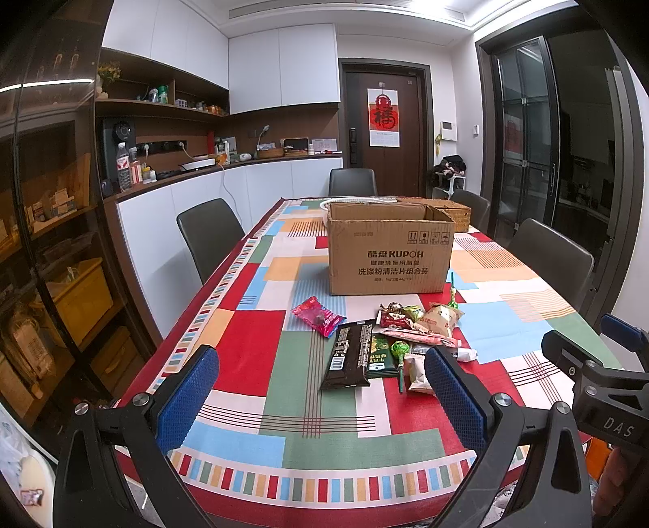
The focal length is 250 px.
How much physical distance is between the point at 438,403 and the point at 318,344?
0.637 feet

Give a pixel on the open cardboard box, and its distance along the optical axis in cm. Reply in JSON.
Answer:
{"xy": [389, 254], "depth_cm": 42.7}

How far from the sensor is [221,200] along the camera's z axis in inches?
43.73

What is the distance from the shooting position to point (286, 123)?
6.947 feet

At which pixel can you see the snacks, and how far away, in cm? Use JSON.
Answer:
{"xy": [389, 341], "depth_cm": 35.0}

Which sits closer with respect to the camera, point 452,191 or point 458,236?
point 458,236

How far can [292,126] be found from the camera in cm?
213.3

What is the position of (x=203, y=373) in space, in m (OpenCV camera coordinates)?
(-0.051, 0.042, 0.093)

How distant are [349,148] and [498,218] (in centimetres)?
162.9

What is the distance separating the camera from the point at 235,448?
0.702 ft

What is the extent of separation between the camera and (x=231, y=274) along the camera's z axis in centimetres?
57.5

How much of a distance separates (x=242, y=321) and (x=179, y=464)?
0.269 metres

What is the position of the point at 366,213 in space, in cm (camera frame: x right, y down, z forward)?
(10.0, -13.9, 53.6)

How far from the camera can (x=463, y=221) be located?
2.577ft

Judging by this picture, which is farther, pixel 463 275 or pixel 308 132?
pixel 308 132

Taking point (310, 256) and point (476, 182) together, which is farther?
point (476, 182)

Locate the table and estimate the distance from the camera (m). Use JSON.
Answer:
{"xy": [251, 349], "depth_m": 0.359}

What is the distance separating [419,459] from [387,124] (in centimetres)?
280.3

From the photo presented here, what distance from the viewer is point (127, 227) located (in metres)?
0.770

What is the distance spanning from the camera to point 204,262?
91.5 cm
